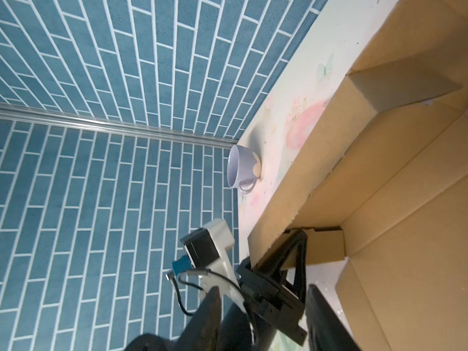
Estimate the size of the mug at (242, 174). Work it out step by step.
Physical size ≈ 11.6 cm
Edges: (239, 190), (248, 148)
Size in pixels = √((248 − 239)² + (190 − 148)²) = 43 px
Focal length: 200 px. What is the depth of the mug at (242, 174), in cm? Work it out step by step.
Distance from the camera = focal length × physical size / size in pixels = 200 × 11.6 / 43 = 54.0 cm
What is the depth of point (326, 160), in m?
0.131
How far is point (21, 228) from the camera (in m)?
0.572
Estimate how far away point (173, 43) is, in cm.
46.9
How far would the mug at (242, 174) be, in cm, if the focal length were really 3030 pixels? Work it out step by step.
Distance from the camera = focal length × physical size / size in pixels = 3030 × 11.6 / 43 = 817.4 cm
